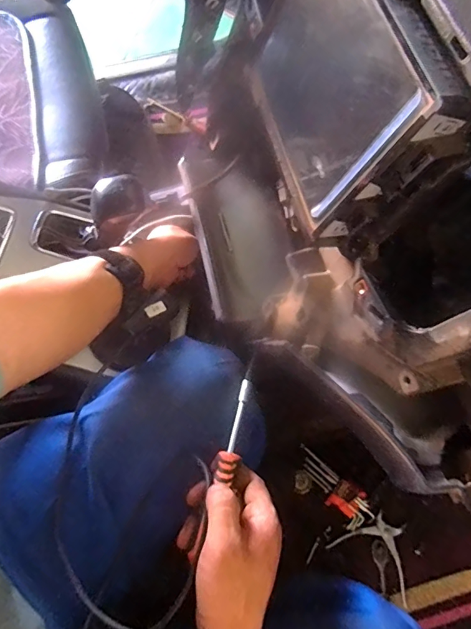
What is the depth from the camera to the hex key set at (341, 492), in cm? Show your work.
Opposite edges: (300, 446), (368, 524)
Real span across the view ≈ 18.8 cm
Span in the image = √((368 − 300)² + (524 − 446)²) = 103 px
Focal length ≈ 440 px
Depth = focal length × real span / span in the image = 440 × 18.8 / 103 = 80.3 cm
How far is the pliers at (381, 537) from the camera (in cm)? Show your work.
Opposite edges: (325, 546), (407, 610)
Real span across the view ≈ 18.5 cm
Span in the image = √((407 − 325)² + (610 − 546)²) = 104 px
Depth = focal length × real span / span in the image = 440 × 18.5 / 104 = 78.3 cm
